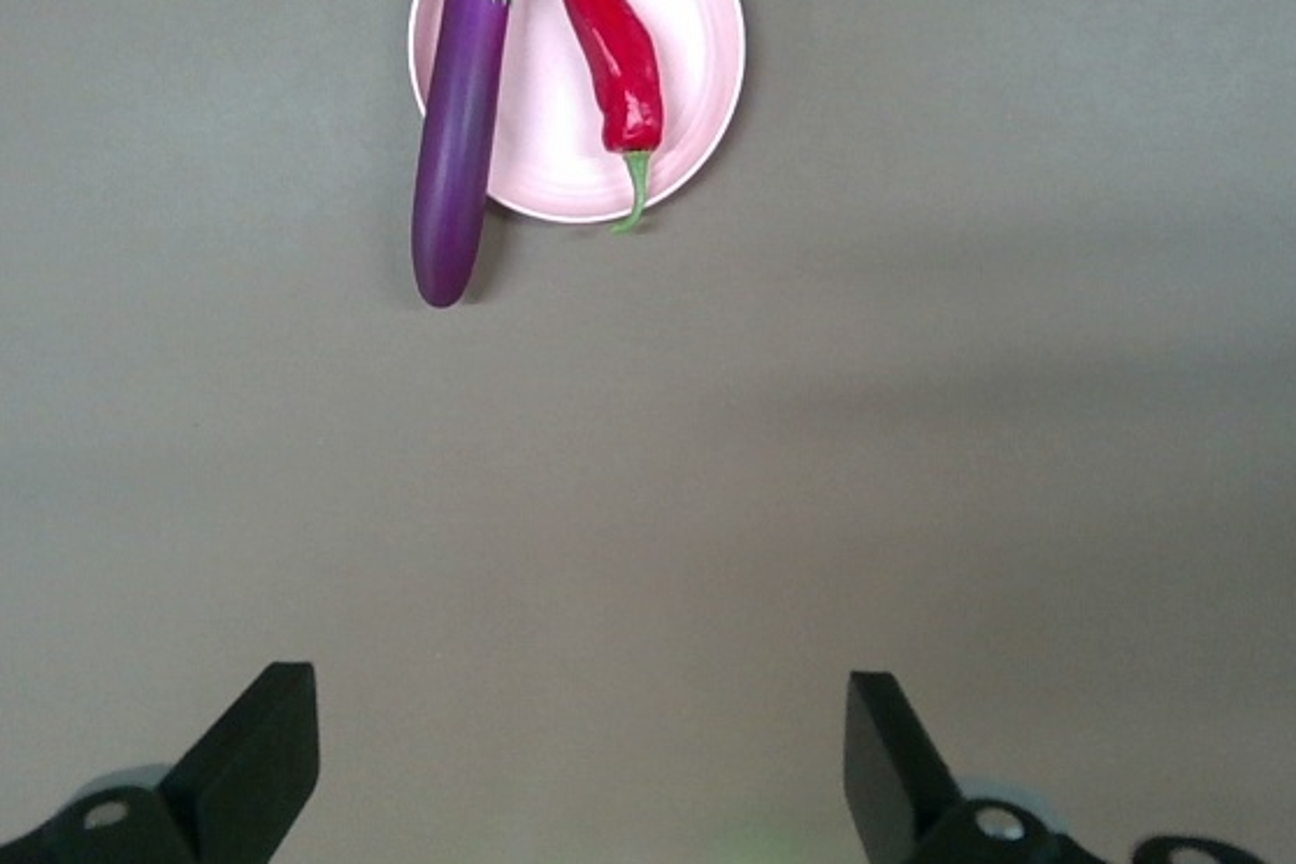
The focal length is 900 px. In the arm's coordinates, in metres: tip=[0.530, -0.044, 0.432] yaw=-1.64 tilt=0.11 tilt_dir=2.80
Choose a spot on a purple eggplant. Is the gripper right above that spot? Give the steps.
Purple eggplant: at (454, 166)
Where the gripper would land: (643, 350)
Offset right in the image ~ -0.103 m
Offset up in the image ~ 0.117 m
Image right, in the arm's axes = (cos(yaw), sin(yaw)) = (cos(-1.64), sin(-1.64)) = (-0.069, -0.998)
Image up, in the arm's axes = (-sin(yaw), cos(yaw)) = (0.998, -0.069)
Move = offset right * image right + offset up * image up = -0.103 * (-0.069, -0.998) + 0.117 * (0.998, -0.069) = (0.124, 0.095) m
Target = tip + move = (0.530, -0.044) + (0.124, 0.095) = (0.654, 0.051) m
Length of the move = sqrt(0.124**2 + 0.095**2) = 0.156 m
Lined up (within 0.02 m)? 0.156 >= 0.02, so no
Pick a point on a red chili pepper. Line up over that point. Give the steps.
Red chili pepper: at (614, 36)
Where the gripper would land: (643, 350)
Offset right in the image ~ -0.013 m
Offset up in the image ~ 0.189 m
Image right, in the arm's axes = (cos(yaw), sin(yaw)) = (cos(-1.64), sin(-1.64)) = (-0.069, -0.998)
Image up, in the arm's axes = (-sin(yaw), cos(yaw)) = (0.998, -0.069)
Move = offset right * image right + offset up * image up = -0.013 * (-0.069, -0.998) + 0.189 * (0.998, -0.069) = (0.190, 0.000) m
Target = tip + move = (0.530, -0.044) + (0.190, 0.000) = (0.720, -0.044) m
Length of the move = sqrt(0.190**2 + 0.000**2) = 0.190 m
Lined up before the move (within 0.02 m)? 0.190 >= 0.02, so no
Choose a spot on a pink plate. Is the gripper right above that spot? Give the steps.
Pink plate: at (556, 175)
Where the gripper would land: (643, 350)
Offset right in the image ~ -0.053 m
Offset up in the image ~ 0.113 m
Image right, in the arm's axes = (cos(yaw), sin(yaw)) = (cos(-1.64), sin(-1.64)) = (-0.069, -0.998)
Image up, in the arm's axes = (-sin(yaw), cos(yaw)) = (0.998, -0.069)
Move = offset right * image right + offset up * image up = -0.053 * (-0.069, -0.998) + 0.113 * (0.998, -0.069) = (0.116, 0.045) m
Target = tip + move = (0.530, -0.044) + (0.116, 0.045) = (0.646, 0.001) m
Length of the move = sqrt(0.116**2 + 0.045**2) = 0.124 m
Lined up (within 0.02 m)? 0.124 >= 0.02, so no
